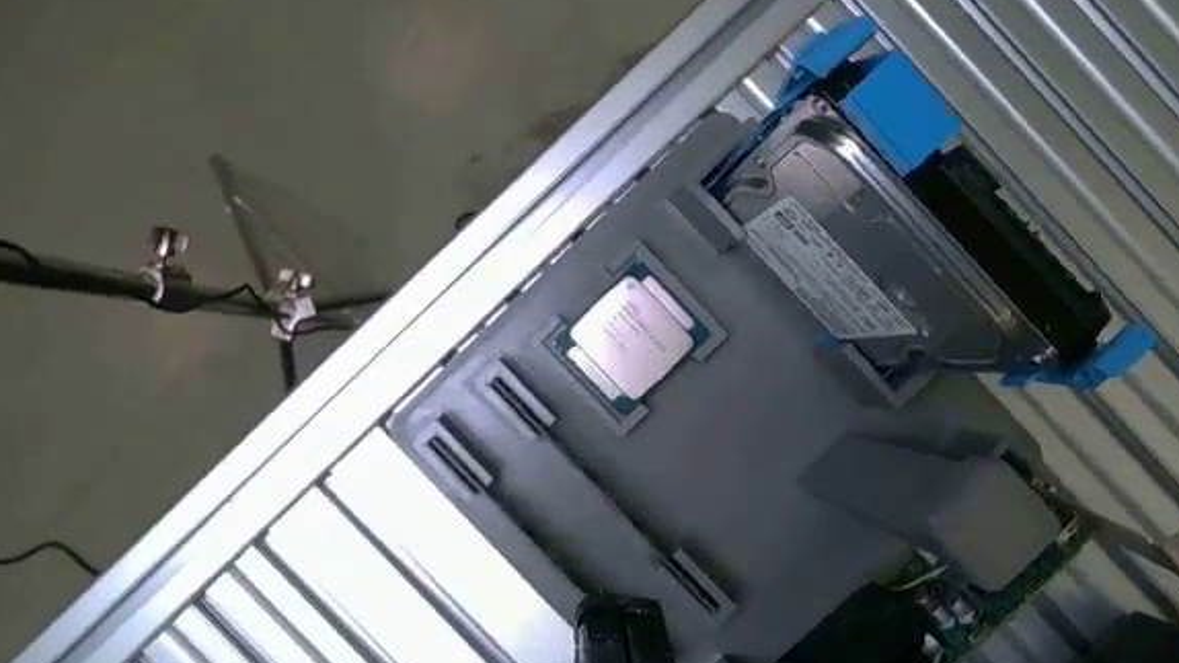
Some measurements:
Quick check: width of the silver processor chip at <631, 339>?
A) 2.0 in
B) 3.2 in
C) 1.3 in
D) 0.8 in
A
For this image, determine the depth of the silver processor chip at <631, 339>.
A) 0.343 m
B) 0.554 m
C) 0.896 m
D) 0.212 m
A
